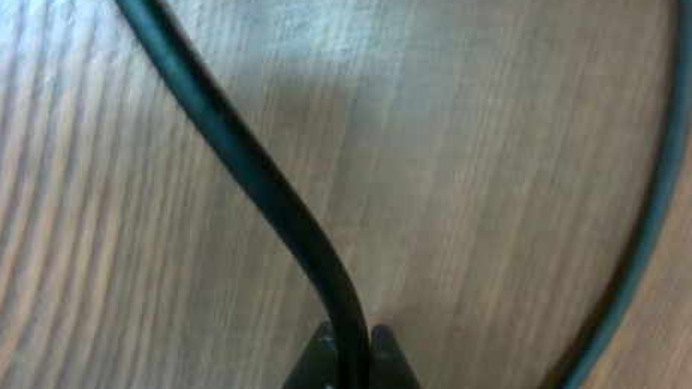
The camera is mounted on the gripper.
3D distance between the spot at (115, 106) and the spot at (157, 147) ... 0.013 m
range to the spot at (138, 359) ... 0.130 m
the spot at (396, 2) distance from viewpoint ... 0.120 m
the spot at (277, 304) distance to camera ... 0.132 m
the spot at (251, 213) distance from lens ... 0.126 m
